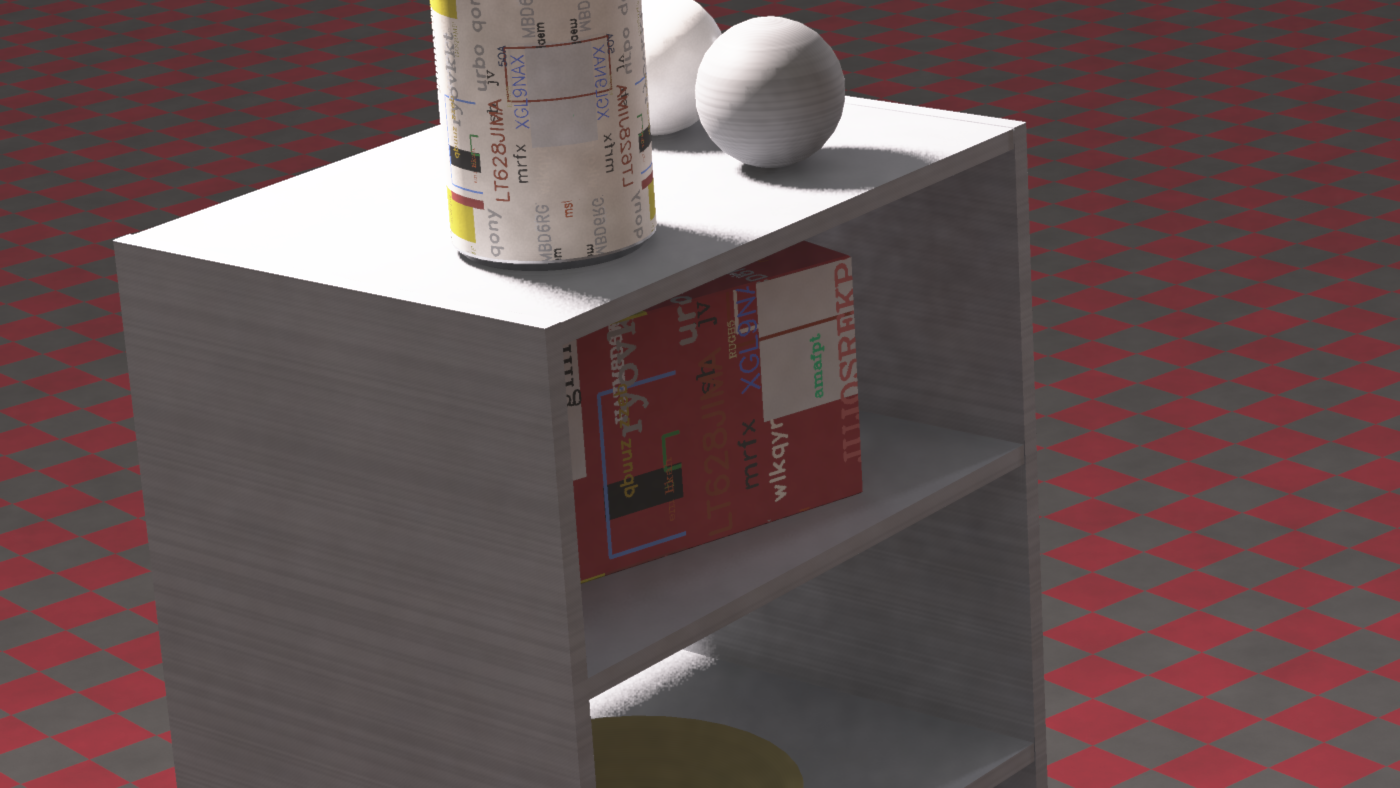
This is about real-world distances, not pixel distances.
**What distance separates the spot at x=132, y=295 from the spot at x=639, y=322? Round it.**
0.2 m

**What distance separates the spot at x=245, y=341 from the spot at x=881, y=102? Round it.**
0.3 m

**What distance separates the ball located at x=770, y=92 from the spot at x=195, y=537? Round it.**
0.3 m

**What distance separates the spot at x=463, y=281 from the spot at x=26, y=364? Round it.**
1.7 m

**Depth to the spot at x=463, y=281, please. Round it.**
1.3 m

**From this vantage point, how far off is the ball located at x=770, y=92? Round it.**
1.4 m

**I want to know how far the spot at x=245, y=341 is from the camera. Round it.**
1.4 m

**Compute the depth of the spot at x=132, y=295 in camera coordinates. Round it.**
1.4 m

